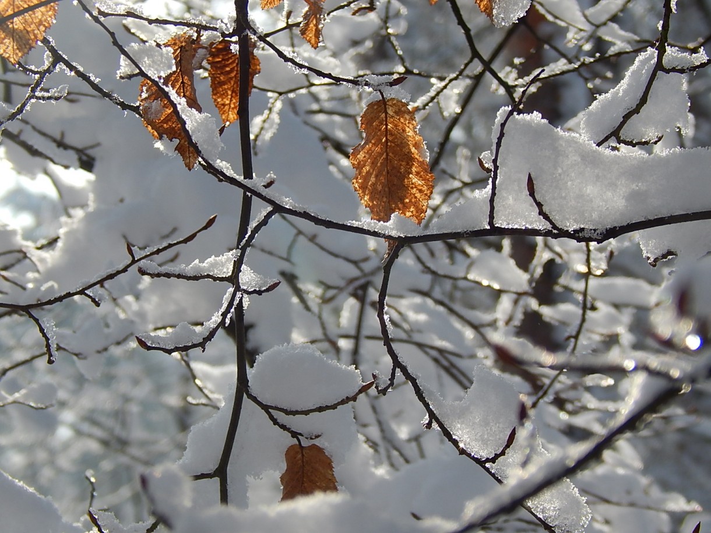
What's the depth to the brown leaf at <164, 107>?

38.0 centimetres

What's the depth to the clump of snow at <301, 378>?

39.2 centimetres

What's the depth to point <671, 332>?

21.3 centimetres

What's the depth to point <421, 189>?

37.7 centimetres

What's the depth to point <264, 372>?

39.5 centimetres

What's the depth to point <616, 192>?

31.7 centimetres

